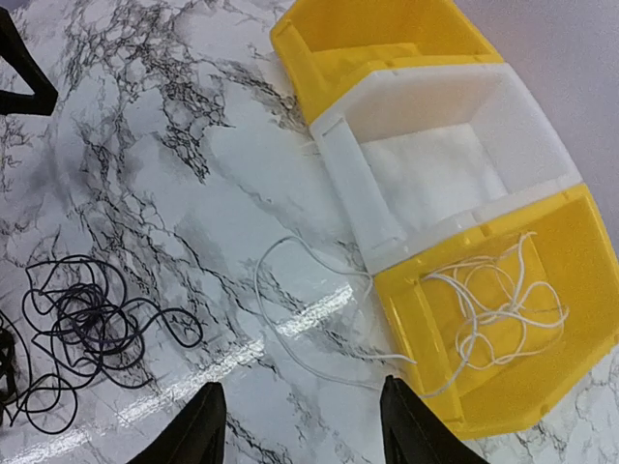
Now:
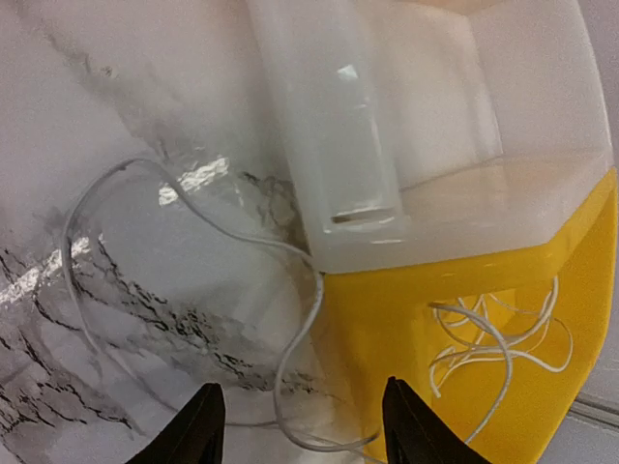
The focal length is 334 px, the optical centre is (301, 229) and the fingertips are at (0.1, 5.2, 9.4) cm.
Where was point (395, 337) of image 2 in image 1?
[408, 300]
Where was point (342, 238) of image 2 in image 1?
[376, 255]
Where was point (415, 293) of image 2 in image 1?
[409, 272]
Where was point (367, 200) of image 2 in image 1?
[382, 235]
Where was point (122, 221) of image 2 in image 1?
[281, 264]
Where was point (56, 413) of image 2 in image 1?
[235, 360]
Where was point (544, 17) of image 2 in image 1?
[511, 109]
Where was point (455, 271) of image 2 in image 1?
[423, 257]
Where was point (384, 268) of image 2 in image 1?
[394, 264]
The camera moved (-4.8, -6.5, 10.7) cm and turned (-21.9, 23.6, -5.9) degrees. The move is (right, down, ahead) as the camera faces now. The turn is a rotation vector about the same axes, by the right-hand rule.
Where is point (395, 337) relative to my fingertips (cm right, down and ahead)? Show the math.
Same point in image 1: (408, 300)
Lens distortion: small
With the camera's turn undone = (408, 300) rotated by (21.9, -23.6, 5.9) degrees = (264, 172)
Disparity in y = 172 - 337 = -165 px
Pixels from centre = 172 - 229 = -57 px
Depth = (focal length · move down - pixels from centre · move ahead) / disparity = (334 · (-6.5) - (-57) · 10.7) / (-165) = (-2171 - (-609.9)) / (-165) = -1561.1 / (-165) = 9.5 cm
Right of the camera ≈ 2.8 cm
Down from the camera ≈ 3.3 cm
From the fingertips = (right, down, depth) - fingertips = (2.8, 3.3, 9.5) - (0.1, 5.2, 9.4) = (2.7, -1.9, 0.1) cm
Is that point where the fingertips would close? maybe
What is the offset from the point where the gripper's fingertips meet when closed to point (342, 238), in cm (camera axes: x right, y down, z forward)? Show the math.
Same point in image 1: (376, 255)
Lens distortion: small
With the camera's turn undone = (376, 255) rotated by (21.9, -23.6, 5.9) degrees = (239, 123)
Disparity in y = 123 - 238 = -115 px
Pixels from centre = 123 - 229 = -106 px
Depth = (focal length · move down - pixels from centre · move ahead) / disparity = (334 · (-6.5) - (-106) · 10.7) / (-115) = (-2171 - (-1134.2)) / (-115) = -1036.8 / (-115) = 9.0 cm
Right of the camera = (x - centre x) · depth / focal length = (342 - 301) · 9.0 / 334 = 1.1 cm
Down from the camera = (y - centre y) · depth / focal length = (238 - 229) · 9.0 / 334 = 0.2 cm
From the fingertips = (right, down, depth) - fingertips = (1.1, 0.2, 9.0) - (0.1, 5.2, 9.4) = (1.0, -5.0, -0.4) cm
Is that point where the fingertips would close? no
